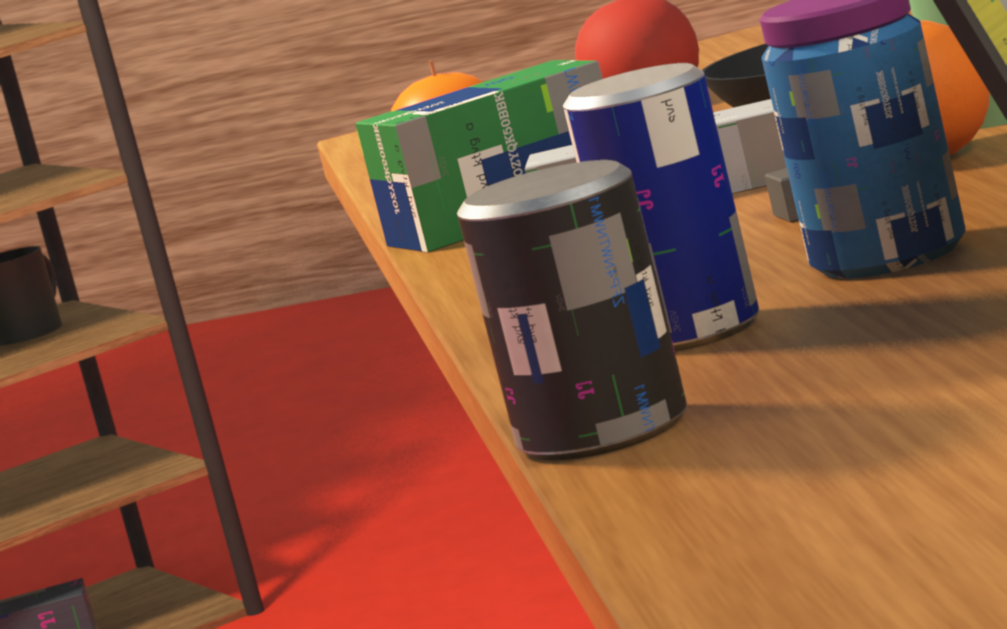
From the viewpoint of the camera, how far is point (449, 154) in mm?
1816

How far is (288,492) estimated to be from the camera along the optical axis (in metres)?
3.846

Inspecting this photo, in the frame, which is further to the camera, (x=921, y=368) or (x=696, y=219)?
(x=696, y=219)

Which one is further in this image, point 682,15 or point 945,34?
point 682,15

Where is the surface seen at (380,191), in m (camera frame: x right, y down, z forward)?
(-0.073, -0.073, 1.848)

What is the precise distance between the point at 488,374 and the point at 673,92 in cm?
16.9

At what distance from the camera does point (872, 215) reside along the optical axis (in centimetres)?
146.5

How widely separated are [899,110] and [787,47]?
0.060 m

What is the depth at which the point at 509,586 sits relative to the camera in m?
3.240

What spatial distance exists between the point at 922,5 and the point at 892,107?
1.045 feet

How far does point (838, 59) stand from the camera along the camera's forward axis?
1449 millimetres

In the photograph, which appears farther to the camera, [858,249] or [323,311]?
[323,311]

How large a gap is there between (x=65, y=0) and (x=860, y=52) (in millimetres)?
3656

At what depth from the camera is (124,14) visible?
16.275ft

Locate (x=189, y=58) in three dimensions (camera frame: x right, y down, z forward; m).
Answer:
(-0.497, -0.405, 4.952)

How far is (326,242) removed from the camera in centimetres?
497.5

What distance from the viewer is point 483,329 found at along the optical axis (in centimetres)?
157.6
